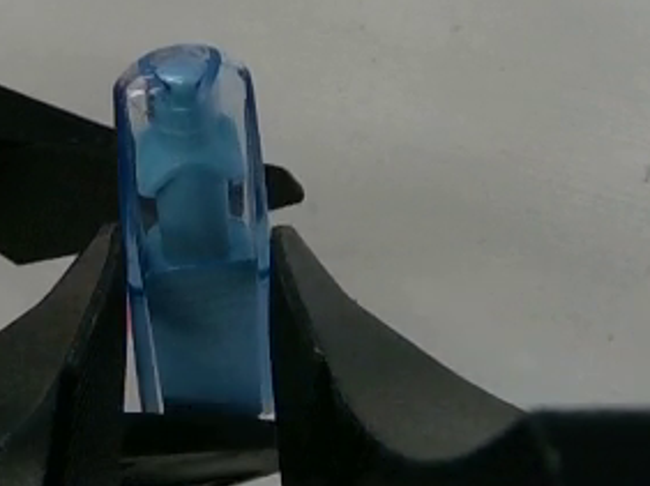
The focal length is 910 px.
I'm about to grab the translucent blue eraser stick seen at 192,166. How wide is it in centimeters?
Answer: 2.2 centimeters
Estimate the camera's range to the translucent blue eraser stick seen at 192,166. Use centimeters.
Answer: 13.2 centimeters
